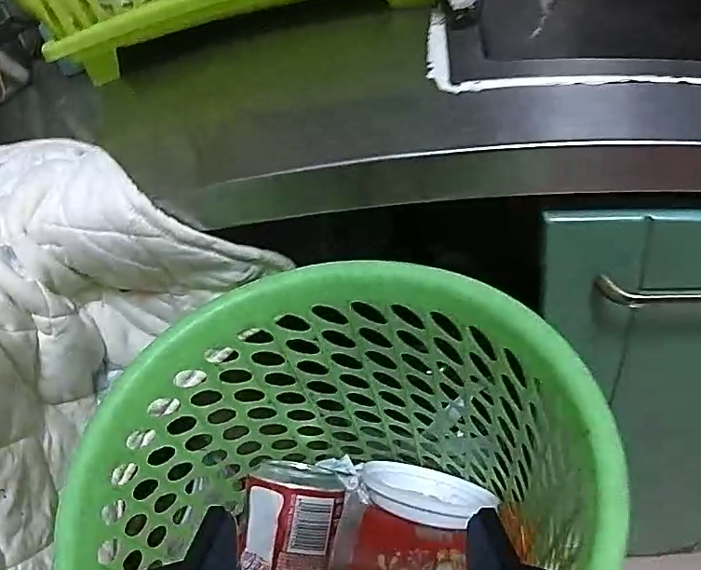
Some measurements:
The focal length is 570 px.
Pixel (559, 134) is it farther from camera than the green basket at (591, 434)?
Yep.
